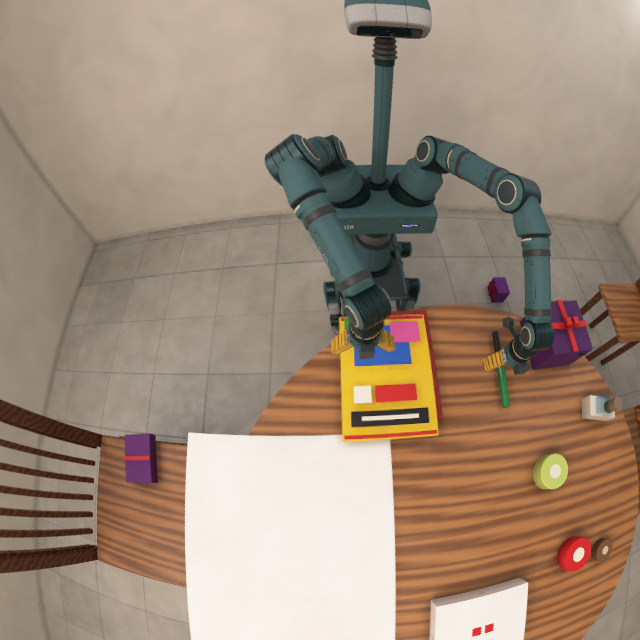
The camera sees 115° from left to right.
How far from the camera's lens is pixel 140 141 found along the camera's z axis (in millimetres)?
1615

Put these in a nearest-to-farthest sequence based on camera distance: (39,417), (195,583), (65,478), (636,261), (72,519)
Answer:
(195,583) → (39,417) → (65,478) → (72,519) → (636,261)

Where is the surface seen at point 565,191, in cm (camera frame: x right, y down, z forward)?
(201.6, -105.5, 193.6)

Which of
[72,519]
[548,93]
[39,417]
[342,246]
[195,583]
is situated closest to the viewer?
[342,246]

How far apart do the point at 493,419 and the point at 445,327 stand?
334 millimetres

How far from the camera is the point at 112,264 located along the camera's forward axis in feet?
7.433

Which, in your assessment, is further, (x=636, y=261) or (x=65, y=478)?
(x=636, y=261)

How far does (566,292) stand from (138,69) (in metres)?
3.116

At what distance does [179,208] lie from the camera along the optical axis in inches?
86.29

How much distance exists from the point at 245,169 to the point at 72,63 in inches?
54.57

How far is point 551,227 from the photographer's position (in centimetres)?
214.0

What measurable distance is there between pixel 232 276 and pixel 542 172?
7.934ft

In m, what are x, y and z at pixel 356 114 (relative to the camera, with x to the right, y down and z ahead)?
(0.212, -1.195, 1.589)

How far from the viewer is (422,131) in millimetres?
1669

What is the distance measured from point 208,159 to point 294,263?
918mm

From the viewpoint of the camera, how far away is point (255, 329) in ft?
6.203

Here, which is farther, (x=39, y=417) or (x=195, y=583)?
(x=39, y=417)

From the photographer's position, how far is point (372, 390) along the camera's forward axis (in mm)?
884

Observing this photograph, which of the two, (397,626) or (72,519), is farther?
(72,519)

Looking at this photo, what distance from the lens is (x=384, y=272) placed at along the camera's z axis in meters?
1.405

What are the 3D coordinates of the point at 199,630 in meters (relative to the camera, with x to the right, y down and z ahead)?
(-0.357, 0.921, 0.579)

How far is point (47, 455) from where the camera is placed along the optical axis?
0.809 m

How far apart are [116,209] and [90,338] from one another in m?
1.039
